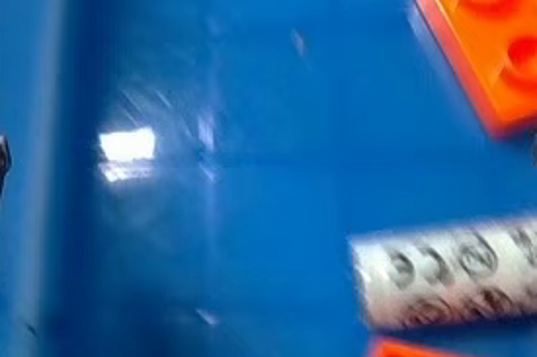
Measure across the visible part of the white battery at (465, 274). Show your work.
Real size ≈ 1.4 cm
Opposite edges: (459, 228), (471, 320)
Apparent size = √((471 − 459)² + (320 − 228)²) = 93 px
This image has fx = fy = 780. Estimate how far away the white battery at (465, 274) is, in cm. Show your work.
Distance from the camera = focal length × real size ÷ apparent size = 780 × 1.4 ÷ 93 = 11.7 cm
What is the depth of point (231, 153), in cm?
13.5
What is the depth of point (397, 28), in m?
0.138
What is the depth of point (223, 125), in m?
0.137
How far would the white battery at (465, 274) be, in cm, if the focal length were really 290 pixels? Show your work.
Distance from the camera = focal length × real size ÷ apparent size = 290 × 1.4 ÷ 93 = 4.4 cm
